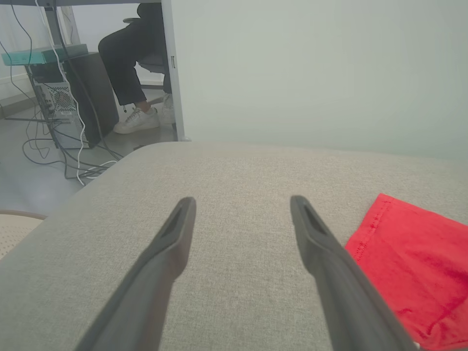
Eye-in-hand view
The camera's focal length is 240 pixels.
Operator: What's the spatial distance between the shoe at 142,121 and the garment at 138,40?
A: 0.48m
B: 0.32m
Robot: A
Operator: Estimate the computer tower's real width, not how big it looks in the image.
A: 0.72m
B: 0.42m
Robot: B
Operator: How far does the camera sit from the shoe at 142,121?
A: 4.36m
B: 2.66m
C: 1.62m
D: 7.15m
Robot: C
